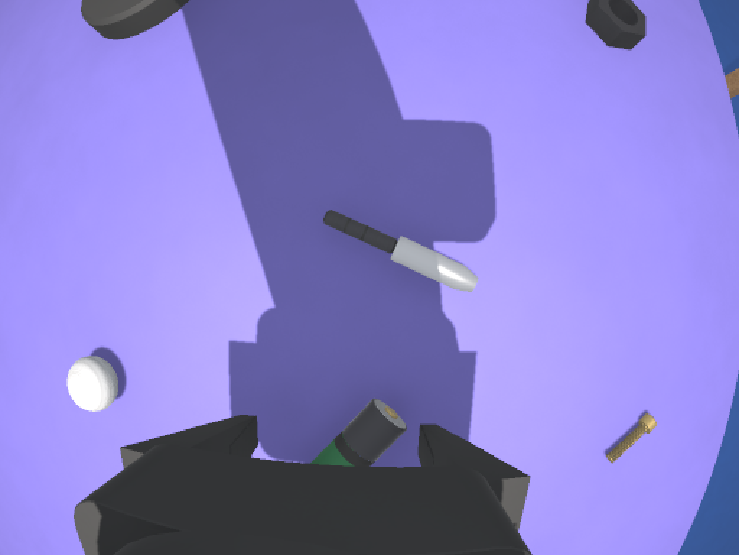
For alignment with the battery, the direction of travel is right.
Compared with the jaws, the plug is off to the right.
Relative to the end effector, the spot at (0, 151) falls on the left.
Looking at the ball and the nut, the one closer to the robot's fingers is the ball.
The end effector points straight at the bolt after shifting 13.9 cm to the right and 1.9 cm down.
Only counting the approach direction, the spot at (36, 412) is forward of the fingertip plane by 1.5 cm.
